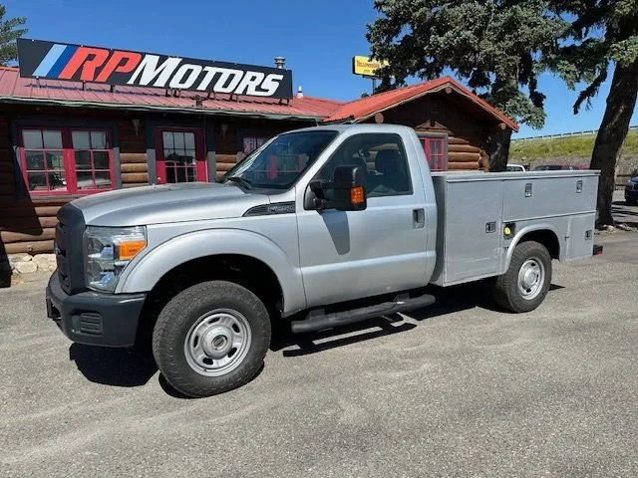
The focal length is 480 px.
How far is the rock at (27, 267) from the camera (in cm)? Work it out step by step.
Edge pixels: (14, 268), (37, 266)
Physical size ≈ 41.5 cm
Apparent size = √((37 − 14)² + (268 − 266)²) = 23 px
Depth = focal length × physical size / apparent size = 480 × 41.5 / 23 = 866.1 cm
